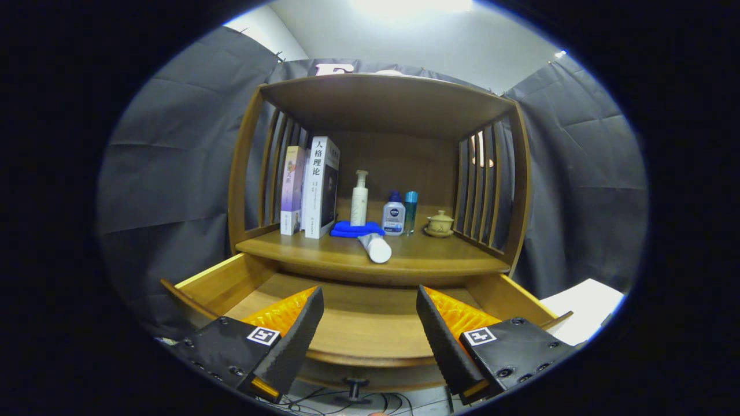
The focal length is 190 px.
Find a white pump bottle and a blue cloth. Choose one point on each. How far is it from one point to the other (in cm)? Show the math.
White pump bottle: at (358, 212), depth ≈ 52.4 cm
Blue cloth: at (343, 230), depth ≈ 46.5 cm
Difference across the image ≈ 6.1 cm
Depth difference = 52.4 − 46.5 = 5.9 cm
Distance = √(difference across the image² + depth difference²) = √(6.1² + 5.9²) = 8.5 cm
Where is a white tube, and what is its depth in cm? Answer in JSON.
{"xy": [373, 243], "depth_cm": 30.9}
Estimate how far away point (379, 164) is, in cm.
62.3
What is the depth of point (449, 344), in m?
0.066
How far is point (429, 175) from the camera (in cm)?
62.4
